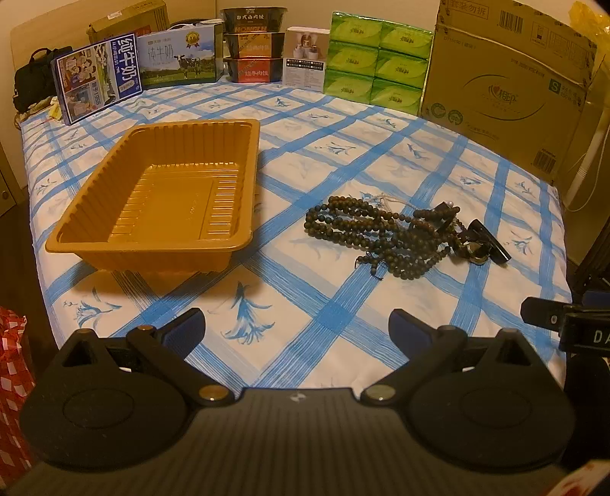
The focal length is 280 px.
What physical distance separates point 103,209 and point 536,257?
607 mm

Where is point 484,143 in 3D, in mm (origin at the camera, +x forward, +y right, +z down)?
(568, 469, -247)

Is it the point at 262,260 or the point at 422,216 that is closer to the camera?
the point at 262,260

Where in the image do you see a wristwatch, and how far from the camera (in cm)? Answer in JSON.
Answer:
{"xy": [475, 250], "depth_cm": 30.9}

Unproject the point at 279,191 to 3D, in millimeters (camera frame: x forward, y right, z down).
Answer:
(379, -25, -68)

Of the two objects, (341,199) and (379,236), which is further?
(341,199)

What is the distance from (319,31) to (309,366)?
2.613ft

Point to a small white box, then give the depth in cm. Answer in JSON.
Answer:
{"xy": [305, 57], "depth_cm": 67.9}

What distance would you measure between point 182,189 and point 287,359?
0.884 feet

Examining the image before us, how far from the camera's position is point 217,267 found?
10.28 inches

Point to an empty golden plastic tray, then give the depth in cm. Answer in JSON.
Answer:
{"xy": [95, 198], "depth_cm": 27.1}

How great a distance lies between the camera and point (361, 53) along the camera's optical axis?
0.606m

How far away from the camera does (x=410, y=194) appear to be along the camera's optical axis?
0.399 m

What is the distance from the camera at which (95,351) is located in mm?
68

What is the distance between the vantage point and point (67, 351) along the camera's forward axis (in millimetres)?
65

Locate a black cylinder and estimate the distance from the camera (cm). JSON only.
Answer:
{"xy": [492, 238], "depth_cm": 31.6}

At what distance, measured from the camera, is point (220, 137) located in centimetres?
38.5

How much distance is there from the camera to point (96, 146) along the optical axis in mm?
471

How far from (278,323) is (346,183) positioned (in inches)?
9.45

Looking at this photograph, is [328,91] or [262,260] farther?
[328,91]

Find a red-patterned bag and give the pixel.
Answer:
(12,381)

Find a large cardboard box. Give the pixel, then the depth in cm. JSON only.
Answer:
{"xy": [507, 88], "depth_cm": 44.7}

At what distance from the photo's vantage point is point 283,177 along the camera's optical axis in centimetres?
40.3
